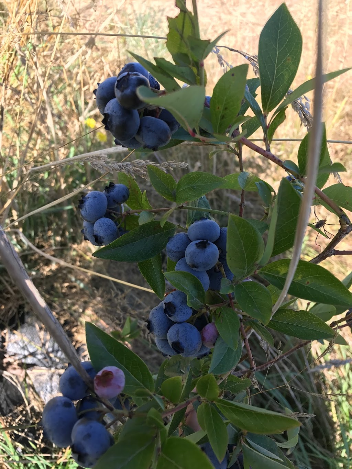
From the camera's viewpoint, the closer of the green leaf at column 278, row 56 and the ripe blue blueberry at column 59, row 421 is the ripe blue blueberry.
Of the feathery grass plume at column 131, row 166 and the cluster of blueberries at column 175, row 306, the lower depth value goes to the cluster of blueberries.
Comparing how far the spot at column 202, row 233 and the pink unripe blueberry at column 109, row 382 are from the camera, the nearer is the pink unripe blueberry at column 109, row 382.
